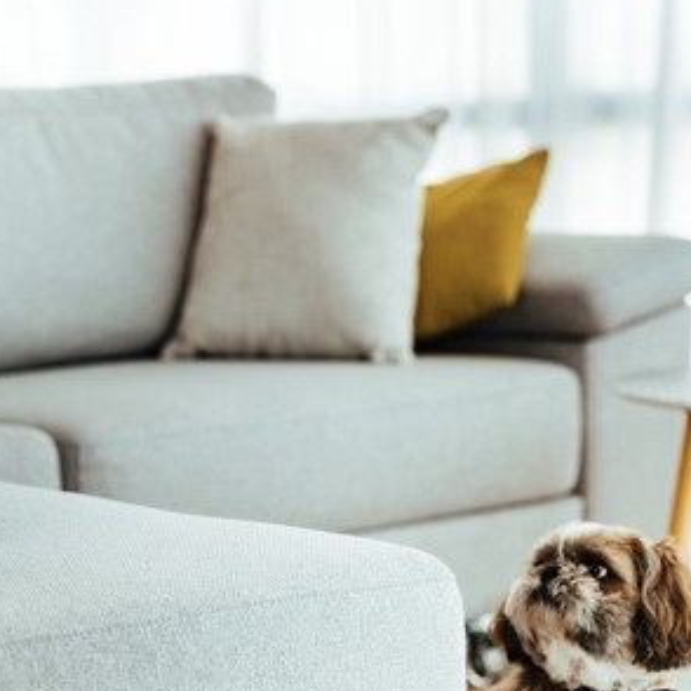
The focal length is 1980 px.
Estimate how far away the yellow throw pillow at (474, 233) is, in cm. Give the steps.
Opposite edges: (548, 149), (416, 341)
Actual size ≈ 41.3 cm
Size in pixels = √((548 - 416)² + (341 - 149)²) = 233 px
Distance = focal length × actual size / size in pixels = 1980 × 41.3 / 233 = 351.0 cm
